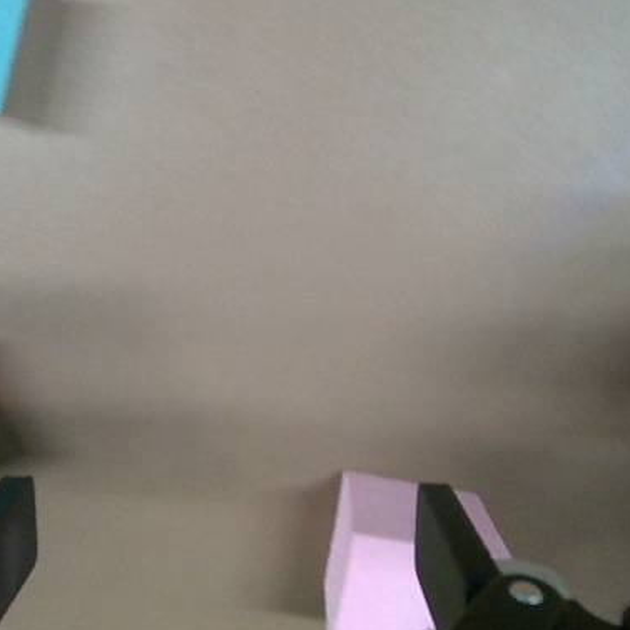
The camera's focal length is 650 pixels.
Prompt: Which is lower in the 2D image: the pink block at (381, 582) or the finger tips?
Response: the pink block at (381, 582)

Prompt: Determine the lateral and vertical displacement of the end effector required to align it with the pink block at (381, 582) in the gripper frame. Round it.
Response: 5 cm right, 6 cm down

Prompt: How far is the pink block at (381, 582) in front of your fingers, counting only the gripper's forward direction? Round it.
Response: 7 cm

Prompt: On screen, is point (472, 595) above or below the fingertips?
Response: below

